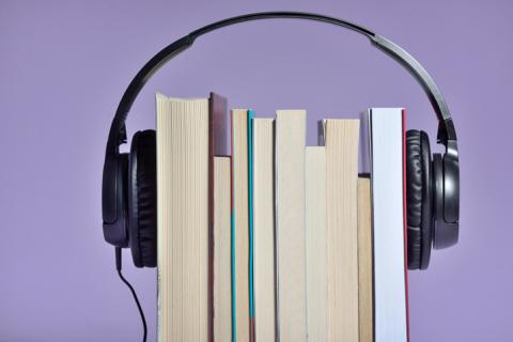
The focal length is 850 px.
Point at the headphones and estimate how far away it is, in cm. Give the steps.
Pixel: (419, 159)
Opposite edges: (105, 162), (457, 159)
Span in the image = √((457 - 105)² + (162 - 159)²) = 352 px
Actual span ≈ 21.0 cm
Distance = focal length · actual span / span in the image = 850 · 21.0 / 352 = 50.7 cm
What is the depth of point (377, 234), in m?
0.500
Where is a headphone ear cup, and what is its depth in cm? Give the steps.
Pixel: (142, 199)
Opposite edges: (142, 130), (143, 266)
Span in the image = √((143 - 142)² + (266 - 130)²) = 136 px
Actual span ≈ 8.1 cm
Distance = focal length · actual span / span in the image = 850 · 8.1 / 136 = 50.6 cm
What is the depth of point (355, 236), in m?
0.507
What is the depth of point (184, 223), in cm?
50.4
